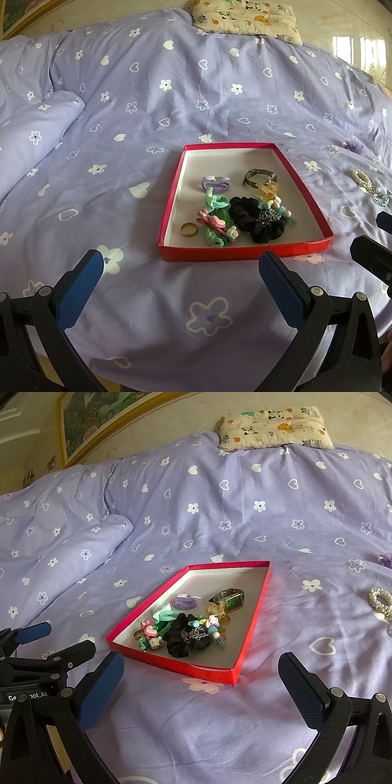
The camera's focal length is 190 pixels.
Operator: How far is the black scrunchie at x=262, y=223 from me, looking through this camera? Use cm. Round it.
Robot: 23 centimetres
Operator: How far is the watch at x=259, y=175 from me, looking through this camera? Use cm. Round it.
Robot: 34 centimetres
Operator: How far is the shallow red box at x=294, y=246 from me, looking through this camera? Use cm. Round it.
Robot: 18 centimetres
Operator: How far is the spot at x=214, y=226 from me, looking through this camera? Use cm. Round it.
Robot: 22 centimetres
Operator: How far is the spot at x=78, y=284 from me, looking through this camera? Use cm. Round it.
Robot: 7 centimetres
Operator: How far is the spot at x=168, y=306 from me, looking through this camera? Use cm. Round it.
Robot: 15 centimetres
